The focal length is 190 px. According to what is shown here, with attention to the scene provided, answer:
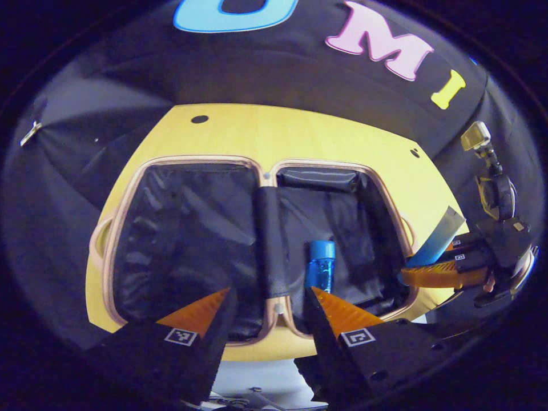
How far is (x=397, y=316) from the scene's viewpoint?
0.196 meters

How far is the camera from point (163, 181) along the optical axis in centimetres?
28.6

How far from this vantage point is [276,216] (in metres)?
0.253

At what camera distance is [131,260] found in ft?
0.677

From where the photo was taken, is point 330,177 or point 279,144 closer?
point 330,177

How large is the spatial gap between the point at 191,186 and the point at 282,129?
0.333m

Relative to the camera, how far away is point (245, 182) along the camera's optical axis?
11.95 inches

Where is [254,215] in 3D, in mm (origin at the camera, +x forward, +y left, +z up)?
(274, 30, -17)

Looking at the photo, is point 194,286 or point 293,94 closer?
point 194,286

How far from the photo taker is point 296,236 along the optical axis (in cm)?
28.7

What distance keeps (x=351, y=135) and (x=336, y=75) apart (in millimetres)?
241

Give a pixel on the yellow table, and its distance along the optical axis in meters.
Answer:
(306,137), 0.481 meters

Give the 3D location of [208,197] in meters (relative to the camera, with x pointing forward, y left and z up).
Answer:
(0.285, 0.107, 0.015)

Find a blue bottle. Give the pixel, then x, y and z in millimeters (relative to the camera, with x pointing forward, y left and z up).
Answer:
(321, 266), at (248, -69, -101)

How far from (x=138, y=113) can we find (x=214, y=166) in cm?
48.8

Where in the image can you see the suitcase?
[131, 188]

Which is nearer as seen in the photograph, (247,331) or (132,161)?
(247,331)

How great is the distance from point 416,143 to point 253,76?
83.5 cm

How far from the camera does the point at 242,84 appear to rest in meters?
0.460

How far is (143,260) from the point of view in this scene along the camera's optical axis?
220 mm
